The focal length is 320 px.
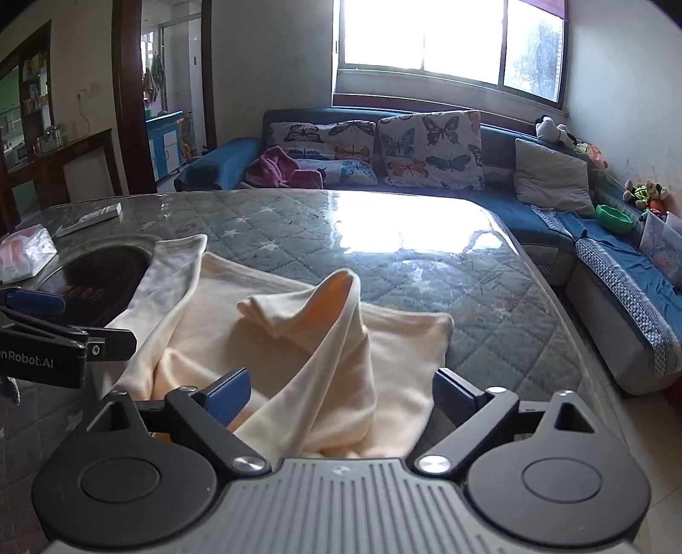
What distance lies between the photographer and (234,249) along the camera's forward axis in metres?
0.383

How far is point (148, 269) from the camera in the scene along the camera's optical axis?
33.4cm

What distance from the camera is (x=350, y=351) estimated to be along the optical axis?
0.206 m

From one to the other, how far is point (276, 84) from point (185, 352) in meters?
1.905

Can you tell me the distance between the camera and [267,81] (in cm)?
156.0

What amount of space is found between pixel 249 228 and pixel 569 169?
2.063m

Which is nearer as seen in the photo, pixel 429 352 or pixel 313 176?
pixel 429 352

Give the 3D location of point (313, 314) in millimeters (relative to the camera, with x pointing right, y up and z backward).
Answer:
(-22, -14, -242)

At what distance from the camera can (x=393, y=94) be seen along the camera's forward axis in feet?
6.837

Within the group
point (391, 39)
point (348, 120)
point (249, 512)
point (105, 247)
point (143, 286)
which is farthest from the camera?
point (391, 39)

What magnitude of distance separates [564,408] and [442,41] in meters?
2.847

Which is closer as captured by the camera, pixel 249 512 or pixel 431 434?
pixel 249 512

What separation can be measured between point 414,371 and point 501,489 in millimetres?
192

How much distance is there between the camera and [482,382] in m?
0.232

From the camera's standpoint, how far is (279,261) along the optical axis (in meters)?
0.363

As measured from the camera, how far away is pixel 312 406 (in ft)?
0.538

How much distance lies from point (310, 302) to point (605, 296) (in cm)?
143.9

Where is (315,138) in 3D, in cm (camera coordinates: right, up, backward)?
(-15.1, 86.3, -157.8)

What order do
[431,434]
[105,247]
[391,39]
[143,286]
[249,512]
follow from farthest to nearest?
[391,39]
[105,247]
[143,286]
[431,434]
[249,512]

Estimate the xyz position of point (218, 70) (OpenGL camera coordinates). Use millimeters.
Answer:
(-784, 1414, -1492)

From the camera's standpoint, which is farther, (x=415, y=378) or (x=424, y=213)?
(x=424, y=213)

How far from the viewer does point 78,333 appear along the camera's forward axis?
0.109m

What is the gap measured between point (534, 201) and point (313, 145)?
1.322m
